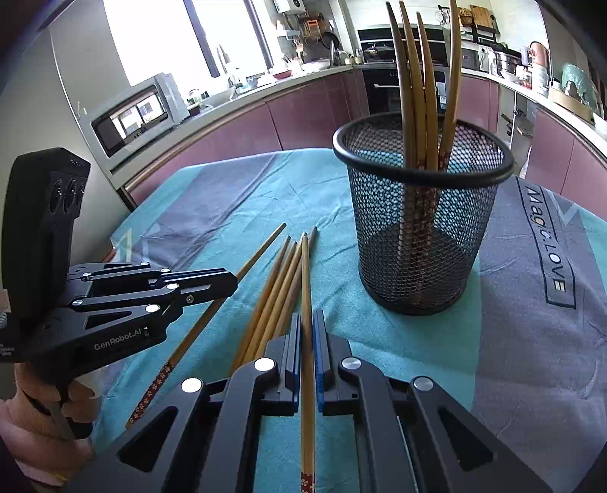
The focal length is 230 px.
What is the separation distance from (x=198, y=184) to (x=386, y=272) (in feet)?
1.11

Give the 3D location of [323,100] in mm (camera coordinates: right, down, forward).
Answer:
(120, -1079, 1278)

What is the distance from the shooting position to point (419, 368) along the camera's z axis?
4.23 inches

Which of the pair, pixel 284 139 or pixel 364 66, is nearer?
pixel 284 139

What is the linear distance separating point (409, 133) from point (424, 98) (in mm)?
27

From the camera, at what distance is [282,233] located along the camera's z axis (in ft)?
0.68

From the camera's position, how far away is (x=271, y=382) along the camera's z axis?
70 millimetres

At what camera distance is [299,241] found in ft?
0.64

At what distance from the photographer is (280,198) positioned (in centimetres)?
24.5

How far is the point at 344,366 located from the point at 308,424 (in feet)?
0.14

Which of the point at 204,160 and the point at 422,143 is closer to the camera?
the point at 422,143

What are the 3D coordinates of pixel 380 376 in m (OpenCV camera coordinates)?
(0.025, 0.038, 0.068)

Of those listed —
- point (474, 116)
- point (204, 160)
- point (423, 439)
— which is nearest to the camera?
point (423, 439)

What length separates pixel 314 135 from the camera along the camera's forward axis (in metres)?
1.28

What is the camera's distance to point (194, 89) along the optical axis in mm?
1008

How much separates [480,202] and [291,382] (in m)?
0.10

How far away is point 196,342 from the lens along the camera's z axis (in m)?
0.15
